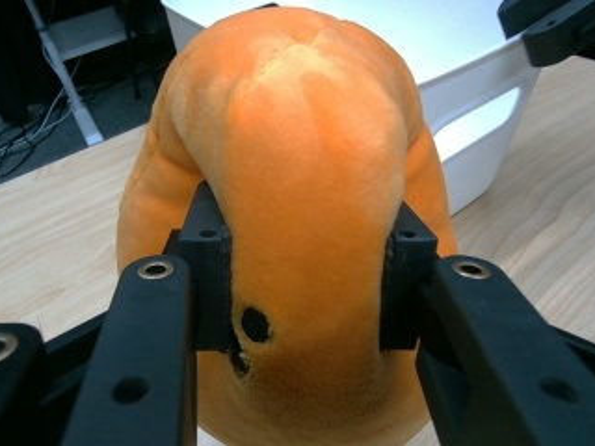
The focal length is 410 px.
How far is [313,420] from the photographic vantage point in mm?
91

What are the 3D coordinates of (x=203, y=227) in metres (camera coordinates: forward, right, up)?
(0.082, -0.019, -0.001)

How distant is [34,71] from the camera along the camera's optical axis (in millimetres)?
1768

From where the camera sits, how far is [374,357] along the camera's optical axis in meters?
0.089

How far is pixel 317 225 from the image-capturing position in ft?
0.254

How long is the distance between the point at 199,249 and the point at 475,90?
0.195m

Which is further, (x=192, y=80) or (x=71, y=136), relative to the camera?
(x=71, y=136)

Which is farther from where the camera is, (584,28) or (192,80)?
(584,28)

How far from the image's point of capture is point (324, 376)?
0.087 meters

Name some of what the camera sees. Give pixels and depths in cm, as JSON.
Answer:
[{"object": "soft orange plush pumpkin", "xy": [300, 140], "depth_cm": 7.6}]

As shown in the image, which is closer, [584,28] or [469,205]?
[584,28]

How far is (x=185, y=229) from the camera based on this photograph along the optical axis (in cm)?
8.2

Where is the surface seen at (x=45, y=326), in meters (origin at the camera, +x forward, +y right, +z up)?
(0.276, -0.182, -0.074)

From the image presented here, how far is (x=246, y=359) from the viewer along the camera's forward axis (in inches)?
3.39

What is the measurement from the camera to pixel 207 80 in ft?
0.286

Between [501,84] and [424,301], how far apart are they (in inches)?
7.75

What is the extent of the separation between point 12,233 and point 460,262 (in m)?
0.392
